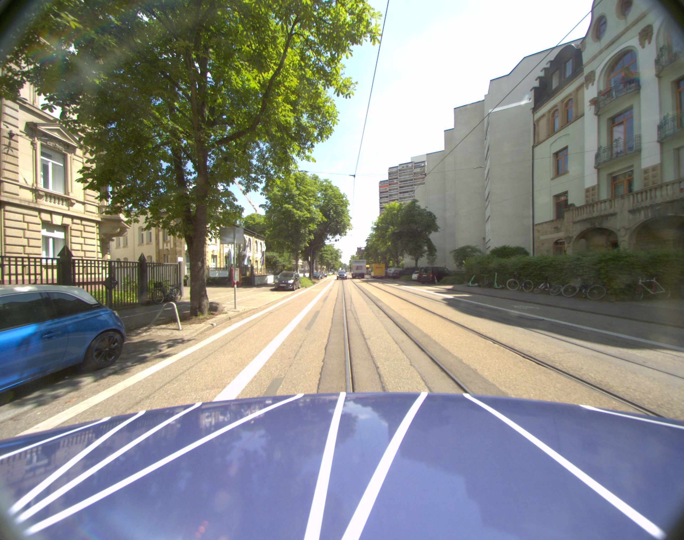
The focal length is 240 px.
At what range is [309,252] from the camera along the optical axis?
37.0m

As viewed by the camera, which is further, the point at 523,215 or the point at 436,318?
the point at 523,215

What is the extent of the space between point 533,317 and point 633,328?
2169mm

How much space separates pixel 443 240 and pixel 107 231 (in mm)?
48830

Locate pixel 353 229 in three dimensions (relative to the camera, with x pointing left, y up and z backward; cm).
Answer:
(-143, 631, -3494)

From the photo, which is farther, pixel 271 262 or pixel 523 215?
pixel 271 262

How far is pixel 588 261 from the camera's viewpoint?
1070cm

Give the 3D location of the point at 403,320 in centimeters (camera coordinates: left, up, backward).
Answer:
(-195, -156, -783)

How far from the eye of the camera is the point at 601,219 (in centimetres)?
1392

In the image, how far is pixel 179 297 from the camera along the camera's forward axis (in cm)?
1268

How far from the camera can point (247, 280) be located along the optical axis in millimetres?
24618

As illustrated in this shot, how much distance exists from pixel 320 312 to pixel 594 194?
19.6m

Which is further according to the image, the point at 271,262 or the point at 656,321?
the point at 271,262

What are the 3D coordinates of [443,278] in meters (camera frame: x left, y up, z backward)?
(-10.53, -0.63, -25.30)

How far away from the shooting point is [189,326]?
731 cm

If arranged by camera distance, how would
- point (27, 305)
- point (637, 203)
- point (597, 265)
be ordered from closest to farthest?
point (27, 305)
point (597, 265)
point (637, 203)

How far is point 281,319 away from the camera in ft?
28.1

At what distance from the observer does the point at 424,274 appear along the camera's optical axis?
1043 inches

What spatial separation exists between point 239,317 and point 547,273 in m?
15.7

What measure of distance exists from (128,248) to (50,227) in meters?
21.2

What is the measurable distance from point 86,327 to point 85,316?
0.26 meters

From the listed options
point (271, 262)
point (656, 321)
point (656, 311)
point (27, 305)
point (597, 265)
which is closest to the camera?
point (27, 305)

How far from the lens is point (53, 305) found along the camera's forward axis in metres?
3.63
